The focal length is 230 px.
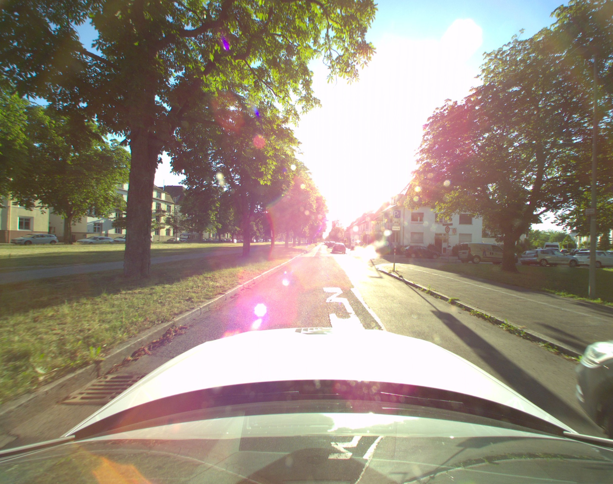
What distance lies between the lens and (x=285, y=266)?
48.2ft

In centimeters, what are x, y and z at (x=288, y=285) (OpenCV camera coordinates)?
(-82, 162, 839)

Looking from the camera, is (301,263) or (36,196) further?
(36,196)

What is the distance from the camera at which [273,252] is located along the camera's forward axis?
25.6 m

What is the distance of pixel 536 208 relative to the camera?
40.2 feet

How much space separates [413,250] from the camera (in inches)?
1053

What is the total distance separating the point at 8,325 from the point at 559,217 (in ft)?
91.8

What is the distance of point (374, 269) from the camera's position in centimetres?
1420

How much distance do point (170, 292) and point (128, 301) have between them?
3.31 ft

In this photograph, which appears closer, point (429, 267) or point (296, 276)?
point (296, 276)

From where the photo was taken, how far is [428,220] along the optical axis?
32.0 meters

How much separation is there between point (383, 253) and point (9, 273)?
3035cm

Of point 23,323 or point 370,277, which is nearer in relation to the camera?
point 23,323

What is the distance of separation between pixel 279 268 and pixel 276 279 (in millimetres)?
3896

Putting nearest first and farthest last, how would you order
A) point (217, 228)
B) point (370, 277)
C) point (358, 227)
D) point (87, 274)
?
1. point (87, 274)
2. point (370, 277)
3. point (217, 228)
4. point (358, 227)

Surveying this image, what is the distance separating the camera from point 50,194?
24.4 m

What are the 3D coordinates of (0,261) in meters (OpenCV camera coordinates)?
(-15.23, 1.01, 11.26)

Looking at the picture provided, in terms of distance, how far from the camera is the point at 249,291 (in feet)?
24.2

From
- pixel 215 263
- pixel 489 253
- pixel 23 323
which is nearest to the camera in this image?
pixel 23 323

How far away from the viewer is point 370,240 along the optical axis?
3702 centimetres

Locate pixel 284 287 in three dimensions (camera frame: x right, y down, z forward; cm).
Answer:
(-93, 161, 803)

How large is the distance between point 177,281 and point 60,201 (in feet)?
94.1

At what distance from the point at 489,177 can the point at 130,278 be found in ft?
50.1
